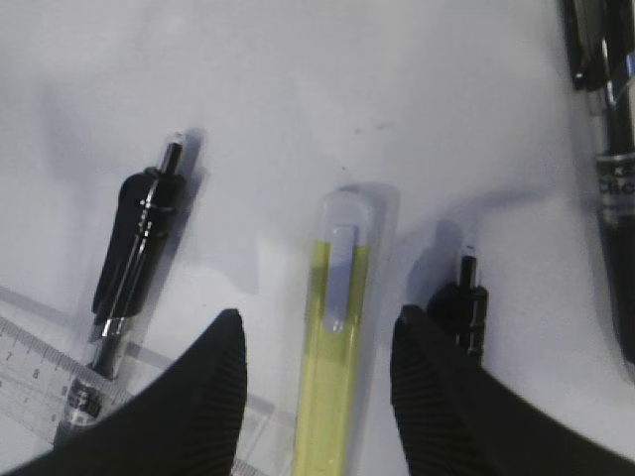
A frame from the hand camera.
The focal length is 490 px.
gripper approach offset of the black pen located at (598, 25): 1.9 cm
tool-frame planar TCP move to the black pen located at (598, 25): Right 6.6 cm and up 6.7 cm
